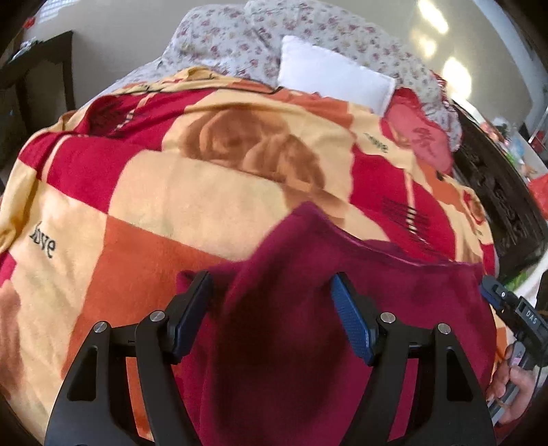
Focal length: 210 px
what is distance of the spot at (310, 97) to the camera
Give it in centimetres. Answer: 35.3
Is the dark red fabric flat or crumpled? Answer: Crumpled
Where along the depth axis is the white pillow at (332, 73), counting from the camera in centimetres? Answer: 50.7
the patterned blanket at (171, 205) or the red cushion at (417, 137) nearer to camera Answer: patterned blanket
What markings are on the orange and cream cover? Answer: Dark, script-like markings
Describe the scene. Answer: Two dark gripper fingers are at a piece of dark red fabric in the foreground. Behind it is a large cover with red, orange and cream patches, with a white item and a grey patterned fabric further back. Part of a person's tattooed arm shows at the right edge.
